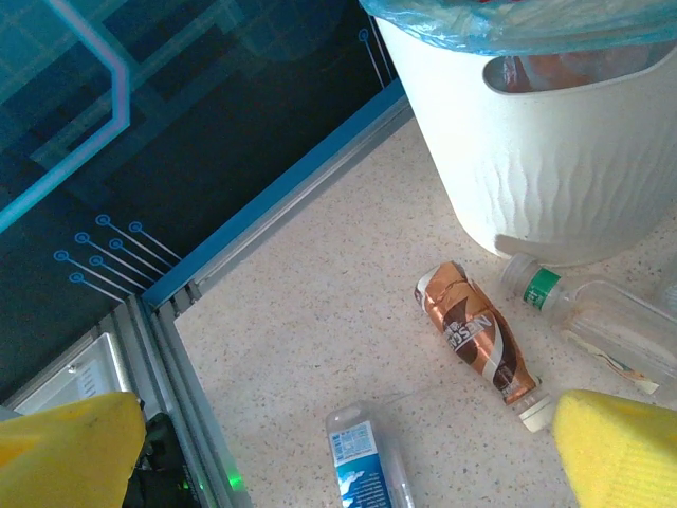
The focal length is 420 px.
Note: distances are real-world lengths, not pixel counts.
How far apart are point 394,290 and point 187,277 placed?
346mm

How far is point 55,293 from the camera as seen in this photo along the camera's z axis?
58.1cm

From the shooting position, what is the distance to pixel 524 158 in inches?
11.13

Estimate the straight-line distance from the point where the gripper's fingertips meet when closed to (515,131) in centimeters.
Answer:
23.2

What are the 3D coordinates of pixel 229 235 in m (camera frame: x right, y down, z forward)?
(-0.176, -0.036, 0.658)

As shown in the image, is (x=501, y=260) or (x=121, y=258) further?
(x=121, y=258)

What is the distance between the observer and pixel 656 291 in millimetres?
373

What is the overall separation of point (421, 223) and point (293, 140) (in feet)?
0.85

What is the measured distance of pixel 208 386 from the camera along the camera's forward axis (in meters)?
0.51

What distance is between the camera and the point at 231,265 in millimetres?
611

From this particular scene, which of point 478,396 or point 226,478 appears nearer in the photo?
point 478,396

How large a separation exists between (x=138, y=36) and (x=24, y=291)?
369 mm

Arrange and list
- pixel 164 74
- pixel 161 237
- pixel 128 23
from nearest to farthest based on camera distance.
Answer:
pixel 128 23 → pixel 164 74 → pixel 161 237

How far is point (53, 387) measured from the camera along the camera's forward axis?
61.8cm

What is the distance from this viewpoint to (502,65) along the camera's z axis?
220 mm

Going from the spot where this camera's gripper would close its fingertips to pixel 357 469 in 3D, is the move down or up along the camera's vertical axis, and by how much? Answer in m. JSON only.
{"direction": "down", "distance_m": 0.143}

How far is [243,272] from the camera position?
0.58 metres

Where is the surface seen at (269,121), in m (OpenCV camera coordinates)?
(-0.103, -0.199, 0.600)

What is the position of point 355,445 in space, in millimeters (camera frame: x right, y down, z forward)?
(14, 162, 359)

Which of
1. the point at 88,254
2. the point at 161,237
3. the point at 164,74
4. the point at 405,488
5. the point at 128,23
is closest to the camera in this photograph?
the point at 405,488

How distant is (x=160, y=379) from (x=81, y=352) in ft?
0.58

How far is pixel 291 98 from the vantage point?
59.7 centimetres

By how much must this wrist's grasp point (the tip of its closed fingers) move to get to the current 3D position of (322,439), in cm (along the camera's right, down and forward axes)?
(-2.0, 15.3, 33.3)

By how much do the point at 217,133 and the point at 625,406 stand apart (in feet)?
1.88

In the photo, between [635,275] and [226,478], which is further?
[226,478]

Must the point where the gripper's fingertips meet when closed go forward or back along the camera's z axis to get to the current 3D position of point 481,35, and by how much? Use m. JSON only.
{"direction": "forward", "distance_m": 0.103}

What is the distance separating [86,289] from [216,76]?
359mm
